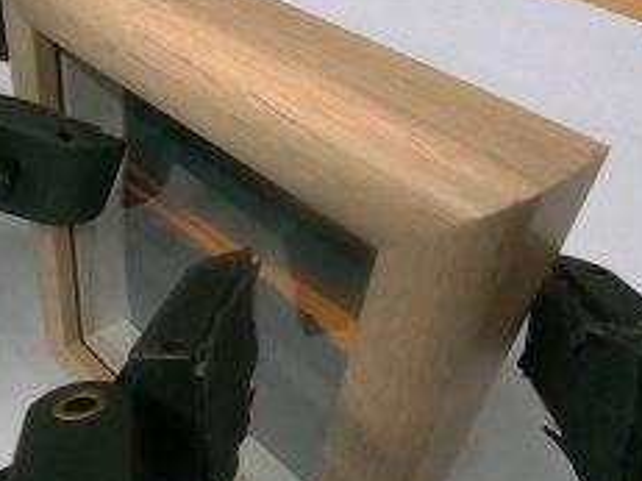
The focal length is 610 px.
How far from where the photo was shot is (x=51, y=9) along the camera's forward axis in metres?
0.115

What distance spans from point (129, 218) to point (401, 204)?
9.6 cm

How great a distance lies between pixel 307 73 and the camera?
7.6 centimetres

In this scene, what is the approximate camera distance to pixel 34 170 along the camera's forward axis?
11.9cm

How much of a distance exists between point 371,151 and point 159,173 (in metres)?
0.072

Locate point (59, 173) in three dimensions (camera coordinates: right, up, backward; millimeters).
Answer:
(-51, 13, -120)

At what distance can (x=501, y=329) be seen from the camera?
76 mm

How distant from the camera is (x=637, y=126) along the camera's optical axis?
0.244 metres

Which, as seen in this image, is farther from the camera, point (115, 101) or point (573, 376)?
point (115, 101)

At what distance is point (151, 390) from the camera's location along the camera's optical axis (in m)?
0.067

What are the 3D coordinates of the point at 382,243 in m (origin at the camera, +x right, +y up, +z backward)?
(0.007, 0.000, -0.066)

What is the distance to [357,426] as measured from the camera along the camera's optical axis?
79 mm

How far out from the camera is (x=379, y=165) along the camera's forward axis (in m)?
0.065

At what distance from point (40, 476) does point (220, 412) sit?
23 millimetres

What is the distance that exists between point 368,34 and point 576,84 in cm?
10.2

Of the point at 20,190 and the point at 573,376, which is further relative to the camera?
the point at 20,190

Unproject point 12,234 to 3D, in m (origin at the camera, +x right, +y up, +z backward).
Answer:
(-0.121, 0.002, -0.238)

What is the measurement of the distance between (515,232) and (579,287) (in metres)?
0.020

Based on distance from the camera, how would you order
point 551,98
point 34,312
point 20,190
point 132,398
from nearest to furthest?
point 132,398, point 20,190, point 34,312, point 551,98

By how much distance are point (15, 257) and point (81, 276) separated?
91 millimetres

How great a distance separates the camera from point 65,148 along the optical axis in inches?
4.57

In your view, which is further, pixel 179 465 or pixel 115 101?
pixel 115 101

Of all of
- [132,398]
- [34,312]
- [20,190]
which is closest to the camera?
[132,398]
